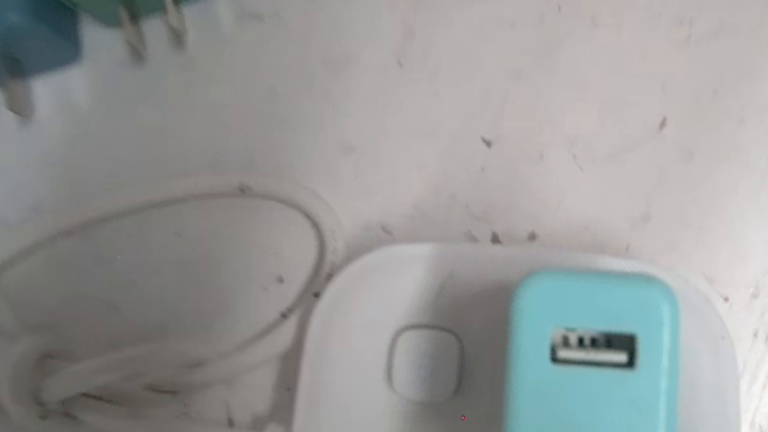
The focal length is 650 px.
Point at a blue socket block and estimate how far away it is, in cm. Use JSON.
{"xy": [592, 341], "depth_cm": 10.2}
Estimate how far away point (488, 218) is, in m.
0.175
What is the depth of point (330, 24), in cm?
18.5
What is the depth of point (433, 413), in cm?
14.2
